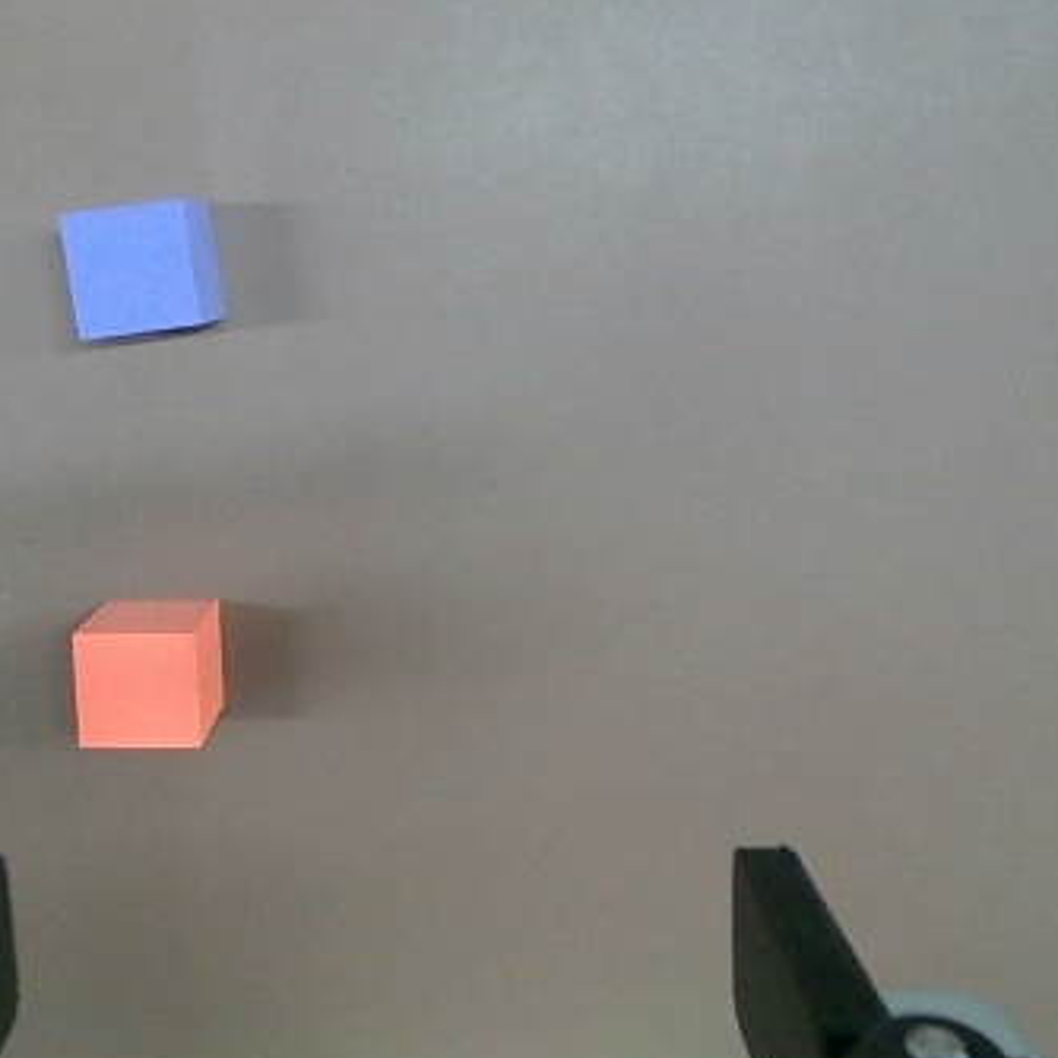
Operator: If you push the blue block at <140, 261> toward the centre of the photo, on which side of it are you, left or right? Answer in JSON.
Robot: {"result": "left"}
Operator: If one sentence says the orange block at <147, 657> is not left of centre and another says the orange block at <147, 657> is not right of centre, which sentence is wrong, the second or the first? Answer in JSON.
Robot: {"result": "the first"}
